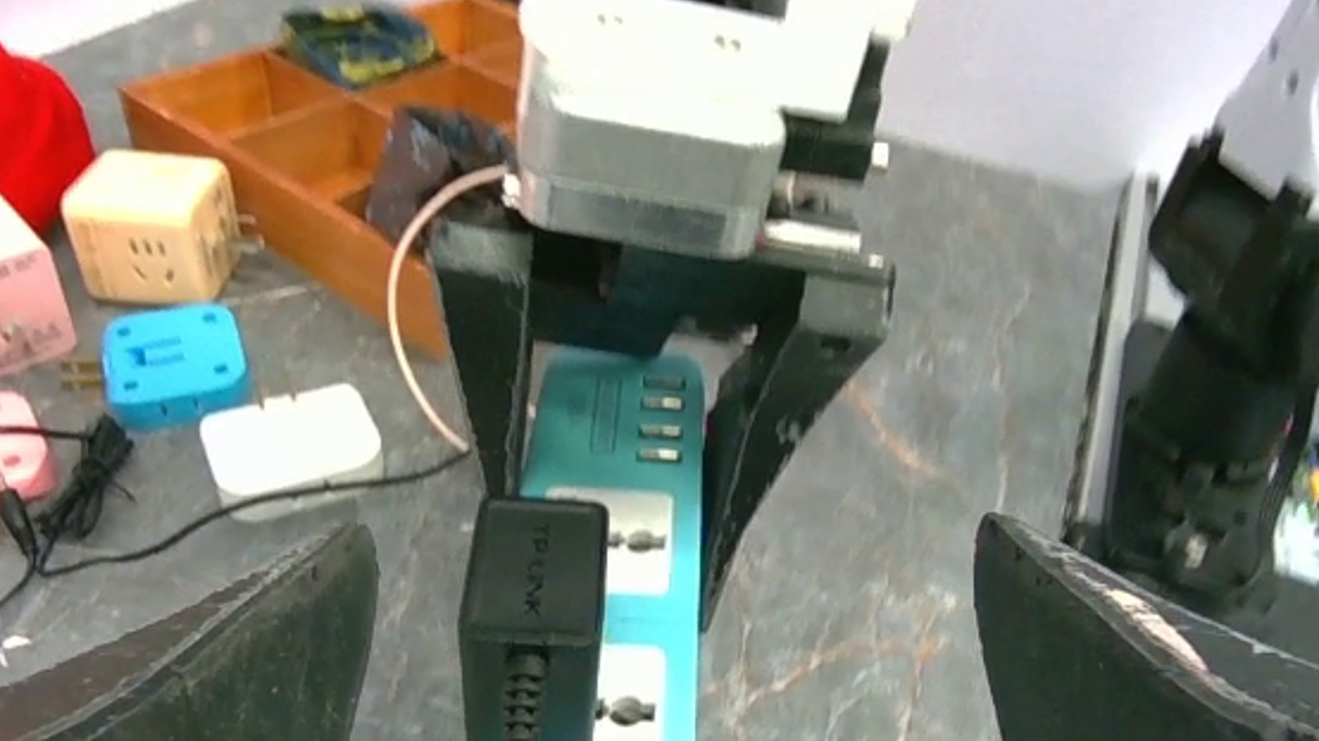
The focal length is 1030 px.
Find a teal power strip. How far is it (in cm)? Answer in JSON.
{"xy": [615, 441], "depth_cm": 28.7}
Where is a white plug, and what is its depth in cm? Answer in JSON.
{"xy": [286, 441], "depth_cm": 41.3}
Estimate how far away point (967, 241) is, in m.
0.636
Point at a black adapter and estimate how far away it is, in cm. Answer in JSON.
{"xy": [532, 613], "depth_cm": 18.6}
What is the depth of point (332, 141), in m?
0.583
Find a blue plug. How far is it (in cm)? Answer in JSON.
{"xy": [174, 358], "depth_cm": 44.6}
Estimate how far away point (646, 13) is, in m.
0.173
